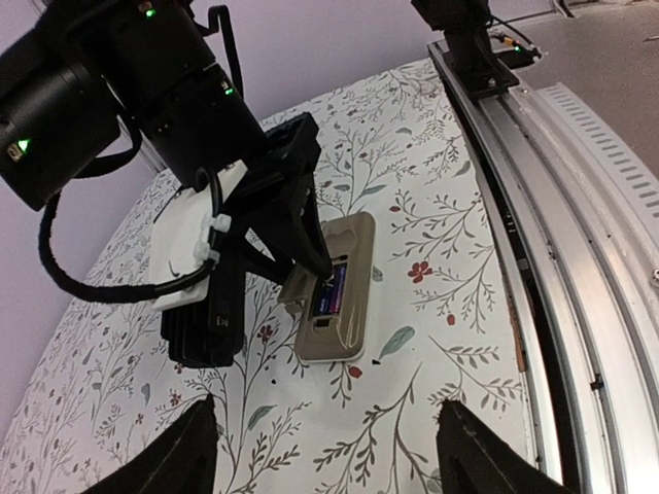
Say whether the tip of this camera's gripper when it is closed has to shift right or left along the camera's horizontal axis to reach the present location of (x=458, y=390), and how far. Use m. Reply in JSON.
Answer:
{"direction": "right", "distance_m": 0.074}

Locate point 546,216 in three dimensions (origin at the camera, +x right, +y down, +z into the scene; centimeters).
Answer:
(16.2, -1.9, 22.4)

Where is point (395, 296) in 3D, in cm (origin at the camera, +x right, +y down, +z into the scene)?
(4.9, 3.9, 24.4)

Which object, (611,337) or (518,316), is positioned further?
(518,316)

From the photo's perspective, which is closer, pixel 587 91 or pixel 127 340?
pixel 587 91

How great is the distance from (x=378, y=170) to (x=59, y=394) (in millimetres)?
513

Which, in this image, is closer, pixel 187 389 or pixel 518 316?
pixel 518 316

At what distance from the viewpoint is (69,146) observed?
0.392ft

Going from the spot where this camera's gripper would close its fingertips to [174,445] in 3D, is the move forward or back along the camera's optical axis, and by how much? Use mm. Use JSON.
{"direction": "back", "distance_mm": 27}

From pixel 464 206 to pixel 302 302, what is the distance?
0.15 meters

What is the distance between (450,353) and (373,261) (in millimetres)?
104

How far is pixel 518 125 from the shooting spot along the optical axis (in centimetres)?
31.2

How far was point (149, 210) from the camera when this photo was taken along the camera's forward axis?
2.144ft

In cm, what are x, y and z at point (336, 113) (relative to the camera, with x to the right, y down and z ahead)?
(1.5, -20.4, 53.4)

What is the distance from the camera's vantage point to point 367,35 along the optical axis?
0.60m

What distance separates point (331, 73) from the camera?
666mm

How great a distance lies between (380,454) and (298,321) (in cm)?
12.5

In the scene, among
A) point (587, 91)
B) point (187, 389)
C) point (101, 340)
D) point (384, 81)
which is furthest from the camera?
point (384, 81)

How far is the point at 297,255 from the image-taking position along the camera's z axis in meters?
0.20

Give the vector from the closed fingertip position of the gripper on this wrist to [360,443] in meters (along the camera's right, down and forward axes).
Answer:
(0.020, 0.065, 0.087)

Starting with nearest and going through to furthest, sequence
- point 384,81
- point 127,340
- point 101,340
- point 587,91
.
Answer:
point 587,91 < point 127,340 < point 101,340 < point 384,81

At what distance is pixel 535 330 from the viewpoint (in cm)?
18.2

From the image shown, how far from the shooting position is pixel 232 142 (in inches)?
6.69

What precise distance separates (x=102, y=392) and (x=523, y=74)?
0.64 meters

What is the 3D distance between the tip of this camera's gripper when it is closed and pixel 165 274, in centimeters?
9.4

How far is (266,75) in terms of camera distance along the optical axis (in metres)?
0.69

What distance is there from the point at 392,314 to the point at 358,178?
0.18 meters
